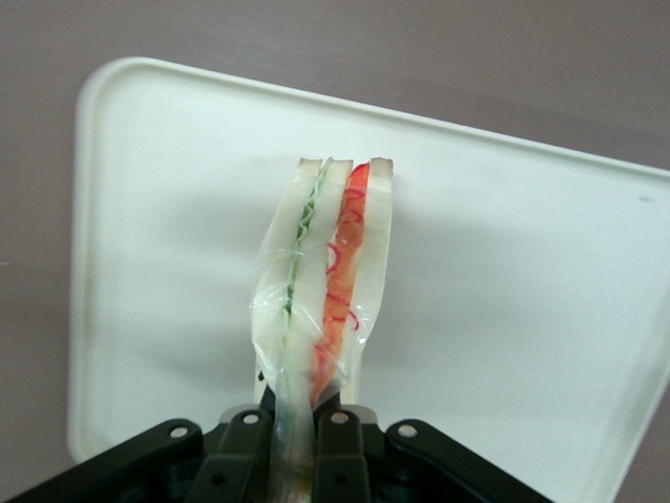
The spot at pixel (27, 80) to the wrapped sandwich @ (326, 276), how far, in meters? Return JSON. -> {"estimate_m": 0.206}
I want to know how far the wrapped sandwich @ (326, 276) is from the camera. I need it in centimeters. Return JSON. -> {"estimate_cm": 13.4}
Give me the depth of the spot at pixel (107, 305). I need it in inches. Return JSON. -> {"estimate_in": 9.7}
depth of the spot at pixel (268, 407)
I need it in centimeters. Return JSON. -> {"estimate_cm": 12.7}
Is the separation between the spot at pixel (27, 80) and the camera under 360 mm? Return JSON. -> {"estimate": true}
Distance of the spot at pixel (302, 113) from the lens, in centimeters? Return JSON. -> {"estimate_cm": 22.3}
